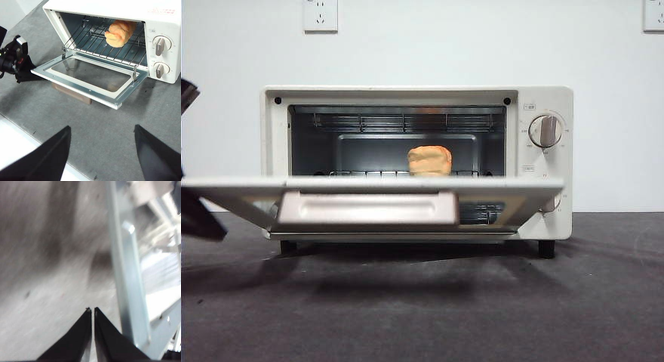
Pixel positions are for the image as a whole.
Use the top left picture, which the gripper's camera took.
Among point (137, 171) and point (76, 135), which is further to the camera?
point (76, 135)

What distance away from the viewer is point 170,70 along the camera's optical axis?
376 mm

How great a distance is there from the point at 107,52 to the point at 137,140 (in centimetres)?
48.6

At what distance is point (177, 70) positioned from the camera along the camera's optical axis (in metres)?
0.377

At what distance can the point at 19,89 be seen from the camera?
0.618m

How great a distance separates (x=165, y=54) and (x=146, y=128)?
17.8cm

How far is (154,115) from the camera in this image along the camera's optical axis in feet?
1.347

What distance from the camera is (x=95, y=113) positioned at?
469 millimetres

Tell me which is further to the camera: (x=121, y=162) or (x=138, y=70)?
(x=138, y=70)

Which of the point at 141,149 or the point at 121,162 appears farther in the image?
the point at 121,162

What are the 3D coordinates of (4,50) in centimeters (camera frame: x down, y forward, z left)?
(-10.9, 47.8, 23.1)

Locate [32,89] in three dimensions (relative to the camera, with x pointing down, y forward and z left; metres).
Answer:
(-0.005, 0.598, 0.196)

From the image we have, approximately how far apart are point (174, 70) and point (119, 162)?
241 millimetres

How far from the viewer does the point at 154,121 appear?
1.320 ft

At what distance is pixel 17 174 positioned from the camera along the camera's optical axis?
7.0 cm

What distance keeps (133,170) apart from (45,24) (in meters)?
0.727

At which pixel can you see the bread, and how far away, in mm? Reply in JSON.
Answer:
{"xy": [119, 32], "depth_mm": 408}

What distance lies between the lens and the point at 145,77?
0.434m
